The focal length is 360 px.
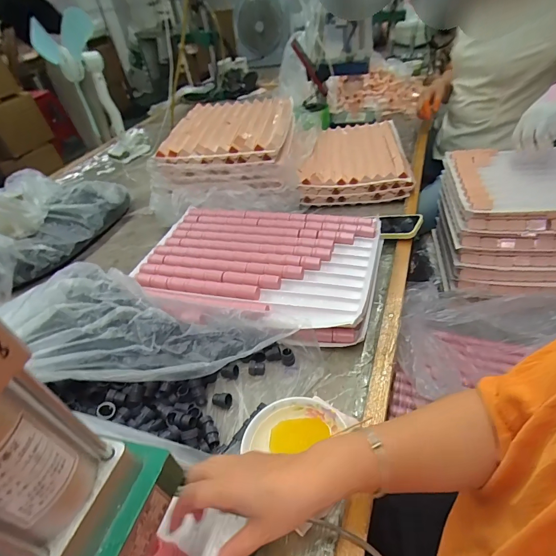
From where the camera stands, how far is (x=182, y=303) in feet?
1.859

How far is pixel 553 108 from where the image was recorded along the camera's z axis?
778 millimetres

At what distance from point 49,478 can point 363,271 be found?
20.89 inches

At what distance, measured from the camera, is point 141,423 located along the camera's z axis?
0.467 m

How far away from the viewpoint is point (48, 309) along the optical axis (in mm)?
506

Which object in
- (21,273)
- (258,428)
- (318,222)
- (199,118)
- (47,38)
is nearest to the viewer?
(258,428)

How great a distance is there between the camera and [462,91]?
3.849 ft

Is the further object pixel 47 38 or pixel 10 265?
pixel 47 38

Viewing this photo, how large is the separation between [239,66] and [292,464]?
226.8cm

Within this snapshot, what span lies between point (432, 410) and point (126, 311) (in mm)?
442

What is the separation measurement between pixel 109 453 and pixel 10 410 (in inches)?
2.93

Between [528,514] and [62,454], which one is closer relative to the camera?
[62,454]

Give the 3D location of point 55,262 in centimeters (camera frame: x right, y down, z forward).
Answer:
(-49.7, -2.9, 84.1)

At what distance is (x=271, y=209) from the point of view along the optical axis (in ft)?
2.899

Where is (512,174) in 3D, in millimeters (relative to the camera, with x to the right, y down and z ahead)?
(560, -241, 851)

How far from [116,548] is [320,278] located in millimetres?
483

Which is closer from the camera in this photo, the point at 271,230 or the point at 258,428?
the point at 258,428

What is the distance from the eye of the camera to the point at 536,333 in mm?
762

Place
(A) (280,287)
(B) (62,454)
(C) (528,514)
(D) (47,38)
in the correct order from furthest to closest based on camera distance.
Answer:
(D) (47,38), (A) (280,287), (C) (528,514), (B) (62,454)

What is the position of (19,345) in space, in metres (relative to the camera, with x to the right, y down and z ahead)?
(-0.109, 0.030, 0.156)

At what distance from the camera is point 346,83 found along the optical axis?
133.0 cm

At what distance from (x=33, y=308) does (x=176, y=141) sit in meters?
0.529

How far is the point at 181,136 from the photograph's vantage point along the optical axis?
93.2cm
